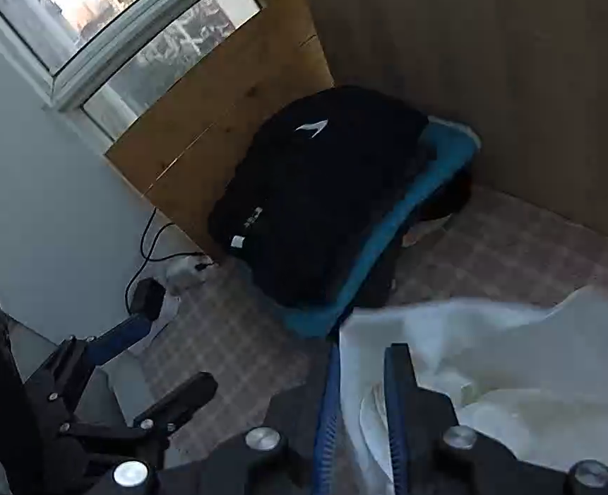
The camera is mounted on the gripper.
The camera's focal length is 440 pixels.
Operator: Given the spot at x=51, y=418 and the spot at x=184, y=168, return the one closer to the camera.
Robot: the spot at x=51, y=418
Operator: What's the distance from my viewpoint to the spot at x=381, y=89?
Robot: 600 millimetres
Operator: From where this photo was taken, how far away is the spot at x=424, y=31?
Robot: 454 millimetres
